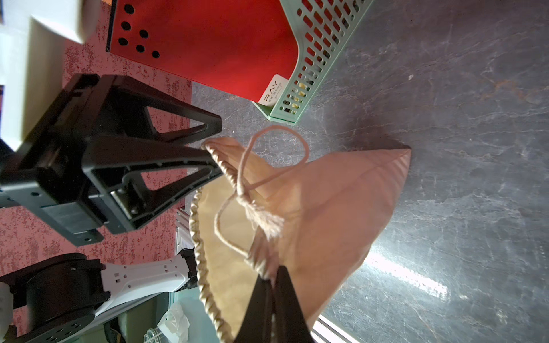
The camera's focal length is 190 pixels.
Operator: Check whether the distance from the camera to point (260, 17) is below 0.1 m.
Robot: No.
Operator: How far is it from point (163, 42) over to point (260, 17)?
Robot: 0.119 m.
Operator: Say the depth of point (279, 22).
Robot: 0.261 m.
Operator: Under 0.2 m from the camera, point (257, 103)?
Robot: No.
